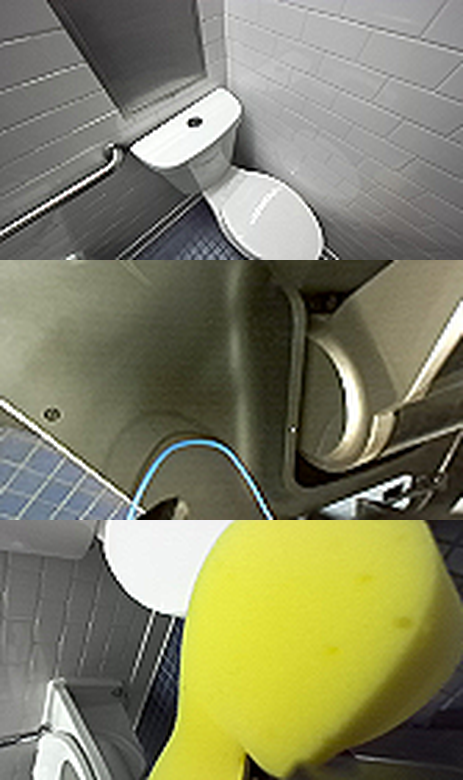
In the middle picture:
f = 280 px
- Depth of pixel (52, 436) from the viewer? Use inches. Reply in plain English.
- Pixel (52, 436) appears at a camera distance of 7.6 inches.
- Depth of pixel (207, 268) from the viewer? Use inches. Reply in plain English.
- Pixel (207, 268) appears at a camera distance of 8.4 inches.
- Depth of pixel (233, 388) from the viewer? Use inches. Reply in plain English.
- Pixel (233, 388) appears at a camera distance of 9.5 inches.
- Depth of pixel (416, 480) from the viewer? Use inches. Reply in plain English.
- Pixel (416, 480) appears at a camera distance of 15.5 inches.
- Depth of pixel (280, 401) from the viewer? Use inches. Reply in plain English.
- Pixel (280, 401) appears at a camera distance of 9.1 inches.
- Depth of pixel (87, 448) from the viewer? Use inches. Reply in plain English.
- Pixel (87, 448) appears at a camera distance of 8.1 inches.
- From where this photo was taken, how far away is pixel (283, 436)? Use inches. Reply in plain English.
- The distance from the camera to pixel (283, 436) is 9.5 inches.
